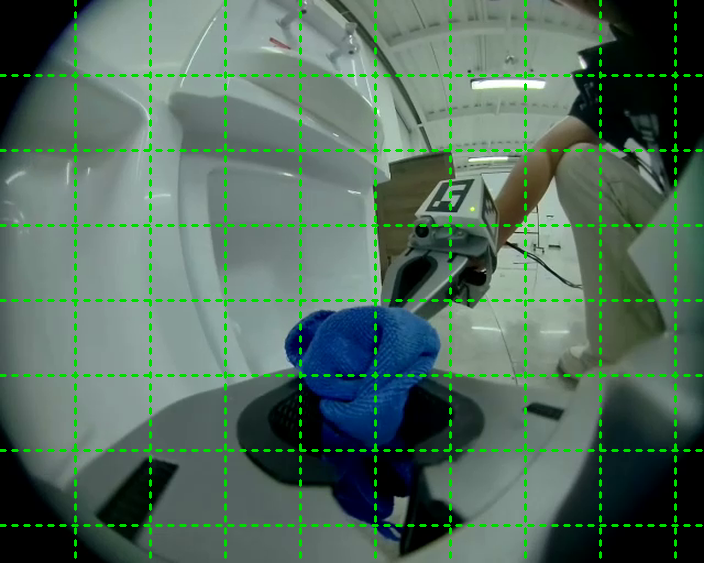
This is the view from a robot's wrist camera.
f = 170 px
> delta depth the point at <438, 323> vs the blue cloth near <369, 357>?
Close to 459 millimeters.
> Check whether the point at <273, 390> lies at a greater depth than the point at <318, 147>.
No
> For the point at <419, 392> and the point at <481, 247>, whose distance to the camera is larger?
I think the point at <481, 247>.
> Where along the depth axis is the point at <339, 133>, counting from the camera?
144 millimeters or so.
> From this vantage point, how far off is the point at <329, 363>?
Maybe 75 millimeters.
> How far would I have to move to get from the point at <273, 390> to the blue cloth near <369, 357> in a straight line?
approx 49 millimeters
